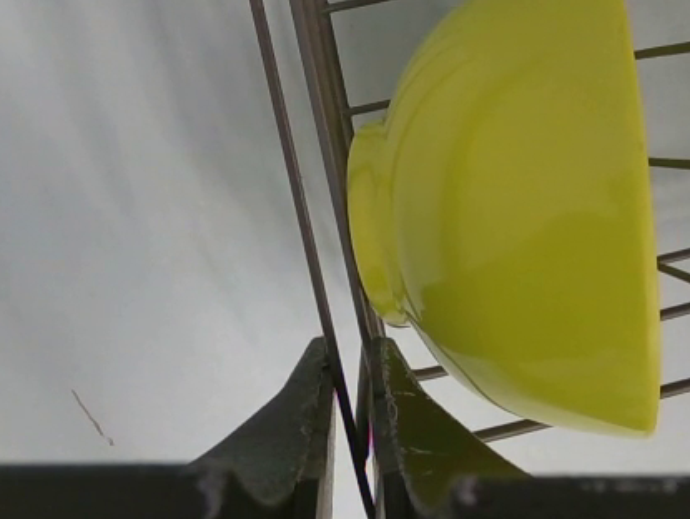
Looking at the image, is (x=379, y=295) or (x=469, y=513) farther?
(x=379, y=295)

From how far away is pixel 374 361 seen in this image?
0.125 m

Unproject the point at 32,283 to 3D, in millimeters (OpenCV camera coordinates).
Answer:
(-102, 8, 214)

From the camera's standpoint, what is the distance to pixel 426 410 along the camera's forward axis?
9.9 cm

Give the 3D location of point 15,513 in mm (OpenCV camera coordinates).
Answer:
(-17, 13, 33)

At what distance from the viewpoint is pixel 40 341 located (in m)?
0.219

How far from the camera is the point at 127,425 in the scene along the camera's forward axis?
23.1 cm

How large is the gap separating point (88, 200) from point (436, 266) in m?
0.131

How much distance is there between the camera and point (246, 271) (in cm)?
22.1

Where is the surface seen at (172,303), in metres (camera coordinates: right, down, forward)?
(-0.059, 0.015, 0.221)

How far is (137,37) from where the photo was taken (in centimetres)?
19.7

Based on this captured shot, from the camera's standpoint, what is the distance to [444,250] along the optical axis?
0.123 meters

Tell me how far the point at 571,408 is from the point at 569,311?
0.020 meters

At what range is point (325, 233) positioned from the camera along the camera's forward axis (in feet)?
0.724

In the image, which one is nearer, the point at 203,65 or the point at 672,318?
the point at 203,65

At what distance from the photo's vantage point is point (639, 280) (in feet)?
0.333

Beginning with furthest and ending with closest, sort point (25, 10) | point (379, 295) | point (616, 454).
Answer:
point (616, 454), point (25, 10), point (379, 295)

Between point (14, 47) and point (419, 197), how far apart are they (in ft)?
0.465

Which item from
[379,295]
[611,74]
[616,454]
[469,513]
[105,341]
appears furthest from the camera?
[616,454]

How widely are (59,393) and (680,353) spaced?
23.4 cm

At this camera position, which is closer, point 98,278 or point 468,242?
point 468,242

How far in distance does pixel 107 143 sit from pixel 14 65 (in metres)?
0.034

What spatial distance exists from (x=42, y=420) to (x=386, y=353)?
152 mm
